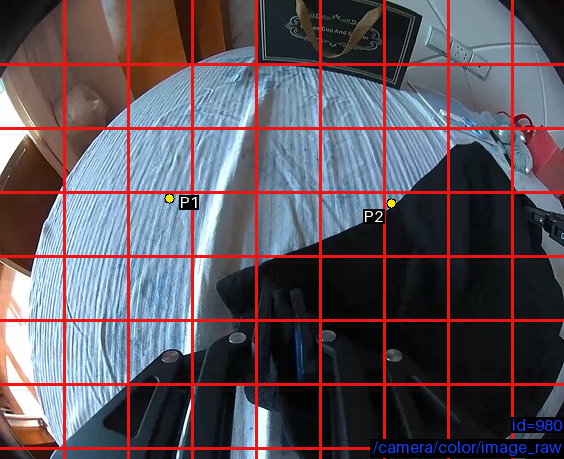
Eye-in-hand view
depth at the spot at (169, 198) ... 18.9 cm.
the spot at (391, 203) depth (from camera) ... 18.9 cm.
